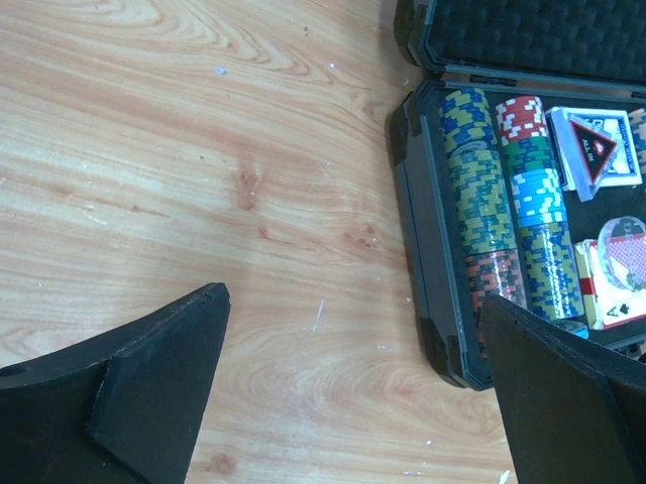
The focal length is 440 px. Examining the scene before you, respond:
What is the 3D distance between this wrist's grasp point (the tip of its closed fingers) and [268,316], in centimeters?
14.2

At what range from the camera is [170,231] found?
269 mm

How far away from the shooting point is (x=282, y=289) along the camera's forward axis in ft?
0.942

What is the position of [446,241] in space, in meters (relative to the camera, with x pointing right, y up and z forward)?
(0.080, 0.000, 0.276)

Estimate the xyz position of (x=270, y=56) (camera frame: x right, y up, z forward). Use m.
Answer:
(-0.037, 0.131, 0.311)

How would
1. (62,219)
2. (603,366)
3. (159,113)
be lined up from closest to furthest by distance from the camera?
(603,366) < (62,219) < (159,113)

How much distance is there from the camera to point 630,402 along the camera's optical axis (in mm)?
64

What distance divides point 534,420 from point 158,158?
249mm

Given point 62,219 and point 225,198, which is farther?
point 225,198

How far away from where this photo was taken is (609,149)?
334 millimetres

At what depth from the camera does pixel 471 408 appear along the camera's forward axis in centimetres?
32.2

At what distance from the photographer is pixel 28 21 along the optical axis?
0.858 feet

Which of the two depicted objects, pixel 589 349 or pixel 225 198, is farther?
pixel 225 198

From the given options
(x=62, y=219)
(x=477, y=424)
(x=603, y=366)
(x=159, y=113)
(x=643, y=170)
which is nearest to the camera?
(x=603, y=366)

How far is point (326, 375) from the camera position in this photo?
0.287 metres

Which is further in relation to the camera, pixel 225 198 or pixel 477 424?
pixel 477 424

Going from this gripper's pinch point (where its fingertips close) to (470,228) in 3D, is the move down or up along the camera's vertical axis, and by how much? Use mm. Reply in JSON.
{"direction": "up", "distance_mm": 29}

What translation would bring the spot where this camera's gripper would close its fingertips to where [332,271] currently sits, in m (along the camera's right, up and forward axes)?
(-0.004, -0.001, 0.152)

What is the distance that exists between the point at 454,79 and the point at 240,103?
0.154 metres

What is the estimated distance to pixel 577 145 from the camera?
324 millimetres

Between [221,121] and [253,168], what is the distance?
0.037 m

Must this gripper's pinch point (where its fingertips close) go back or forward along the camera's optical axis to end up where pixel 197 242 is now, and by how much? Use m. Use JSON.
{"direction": "forward", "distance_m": 0.125}

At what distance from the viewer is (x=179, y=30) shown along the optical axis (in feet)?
0.956

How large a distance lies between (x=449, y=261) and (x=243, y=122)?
164 mm

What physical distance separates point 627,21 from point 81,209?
44.4 centimetres

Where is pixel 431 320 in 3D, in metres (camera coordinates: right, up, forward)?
(0.075, -0.054, 0.294)

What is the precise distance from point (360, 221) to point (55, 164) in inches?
7.47
